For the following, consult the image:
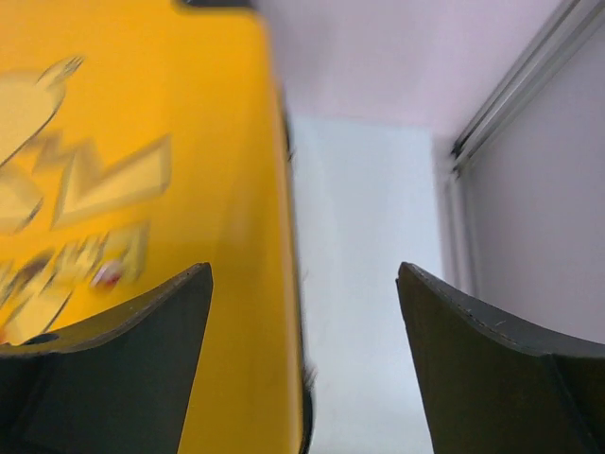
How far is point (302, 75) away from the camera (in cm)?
46.1

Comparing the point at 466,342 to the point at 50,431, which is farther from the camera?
the point at 466,342

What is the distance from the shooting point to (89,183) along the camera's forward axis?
0.234 m

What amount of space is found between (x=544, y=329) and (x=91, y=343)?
0.096 metres

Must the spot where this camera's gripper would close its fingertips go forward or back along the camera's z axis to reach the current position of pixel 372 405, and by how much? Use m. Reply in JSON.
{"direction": "forward", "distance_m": 0.247}

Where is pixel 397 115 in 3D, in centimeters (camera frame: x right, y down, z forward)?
(12.4, -15.1, 51.4)

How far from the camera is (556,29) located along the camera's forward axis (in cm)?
36.8

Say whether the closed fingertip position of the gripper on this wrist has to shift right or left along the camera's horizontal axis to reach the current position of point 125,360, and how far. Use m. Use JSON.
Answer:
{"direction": "left", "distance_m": 0.038}

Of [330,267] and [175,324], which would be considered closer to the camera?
[175,324]

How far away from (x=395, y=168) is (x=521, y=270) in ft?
0.682

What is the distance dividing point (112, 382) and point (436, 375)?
85 millimetres

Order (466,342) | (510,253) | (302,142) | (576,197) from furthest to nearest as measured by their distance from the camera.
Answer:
1. (302,142)
2. (510,253)
3. (576,197)
4. (466,342)

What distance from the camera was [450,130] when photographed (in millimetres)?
533

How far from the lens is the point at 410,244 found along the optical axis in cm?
48.6

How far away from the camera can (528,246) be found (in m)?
0.415

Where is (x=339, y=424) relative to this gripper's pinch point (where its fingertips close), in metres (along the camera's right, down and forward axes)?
(0.035, 0.191, 0.237)

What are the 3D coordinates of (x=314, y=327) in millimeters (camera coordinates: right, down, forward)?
(8, 116, 425)

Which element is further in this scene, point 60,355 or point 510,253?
point 510,253

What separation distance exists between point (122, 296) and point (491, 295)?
436mm

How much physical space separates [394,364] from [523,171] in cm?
26.8

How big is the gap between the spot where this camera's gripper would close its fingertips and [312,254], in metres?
0.314

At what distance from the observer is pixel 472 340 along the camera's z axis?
0.084 metres

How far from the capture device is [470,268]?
502 mm

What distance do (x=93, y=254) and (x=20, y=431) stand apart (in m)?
0.178

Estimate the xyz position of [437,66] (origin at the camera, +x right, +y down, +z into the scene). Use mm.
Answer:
(151, -185, 434)

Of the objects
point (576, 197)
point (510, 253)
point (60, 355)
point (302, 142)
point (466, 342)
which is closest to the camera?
point (60, 355)

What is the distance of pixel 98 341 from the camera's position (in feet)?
0.241
